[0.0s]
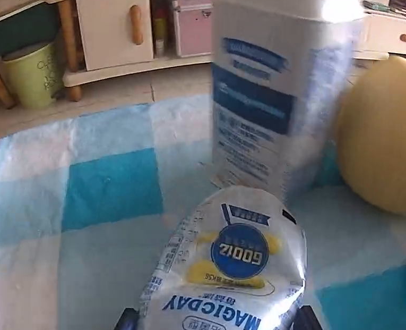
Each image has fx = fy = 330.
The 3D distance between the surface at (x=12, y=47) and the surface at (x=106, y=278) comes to 124.9 cm.
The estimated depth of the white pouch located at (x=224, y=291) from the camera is 10.3 cm.
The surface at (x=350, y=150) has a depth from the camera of 14.1 cm.
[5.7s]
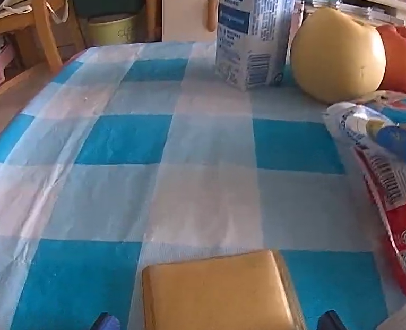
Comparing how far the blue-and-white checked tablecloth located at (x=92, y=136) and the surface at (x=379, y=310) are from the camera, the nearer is the surface at (x=379, y=310).
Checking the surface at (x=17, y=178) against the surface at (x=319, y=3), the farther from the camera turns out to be the surface at (x=319, y=3).
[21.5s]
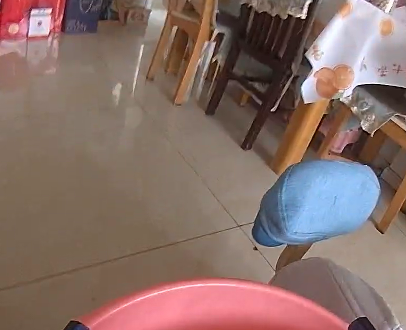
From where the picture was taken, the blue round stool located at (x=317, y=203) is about 41.4 cm away.
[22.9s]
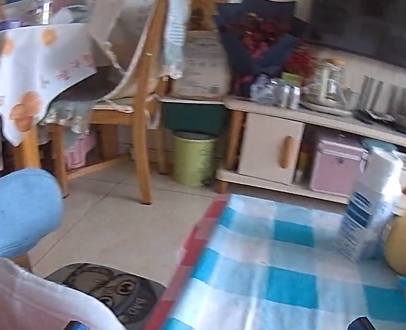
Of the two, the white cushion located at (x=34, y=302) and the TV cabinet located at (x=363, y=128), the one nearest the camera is the white cushion.
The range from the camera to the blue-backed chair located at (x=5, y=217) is 45.3 cm.
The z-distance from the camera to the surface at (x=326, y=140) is 132.8 cm.
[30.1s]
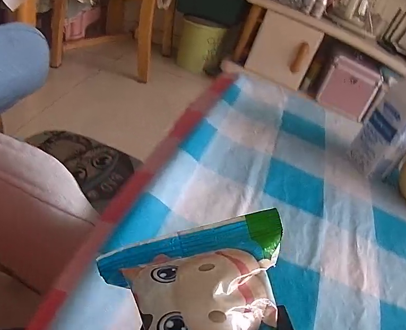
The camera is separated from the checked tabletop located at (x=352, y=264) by 22.4 cm.
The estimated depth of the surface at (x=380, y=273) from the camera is 22.5 cm.
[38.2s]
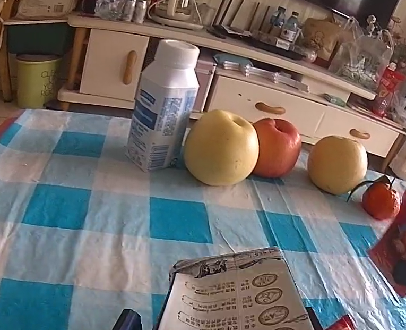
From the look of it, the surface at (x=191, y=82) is 31.6 cm from the camera.
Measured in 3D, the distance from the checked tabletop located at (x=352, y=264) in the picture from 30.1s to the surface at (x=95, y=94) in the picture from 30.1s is 117.0 cm.
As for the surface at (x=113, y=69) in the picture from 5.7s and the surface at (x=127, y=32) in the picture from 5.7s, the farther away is the surface at (x=127, y=32) in the picture from 5.7s.
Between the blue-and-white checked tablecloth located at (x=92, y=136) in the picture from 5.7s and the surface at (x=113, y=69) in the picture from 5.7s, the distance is 11.9 cm.
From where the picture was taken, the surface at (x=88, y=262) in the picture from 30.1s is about 17.1 cm away.
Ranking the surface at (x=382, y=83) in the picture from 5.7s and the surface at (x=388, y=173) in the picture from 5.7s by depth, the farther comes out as the surface at (x=382, y=83) in the picture from 5.7s.
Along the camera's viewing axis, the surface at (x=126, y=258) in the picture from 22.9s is 107.4 cm out.
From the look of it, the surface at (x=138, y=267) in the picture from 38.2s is 23.6 cm from the camera.
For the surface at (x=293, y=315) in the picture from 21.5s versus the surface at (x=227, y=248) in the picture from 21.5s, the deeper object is the surface at (x=227, y=248) in the picture from 21.5s.
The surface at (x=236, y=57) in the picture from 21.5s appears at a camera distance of 145.7 cm.
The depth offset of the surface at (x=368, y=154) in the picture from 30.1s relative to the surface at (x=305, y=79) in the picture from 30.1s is -101.7 cm.
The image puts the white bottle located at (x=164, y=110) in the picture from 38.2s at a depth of 31.3 cm.
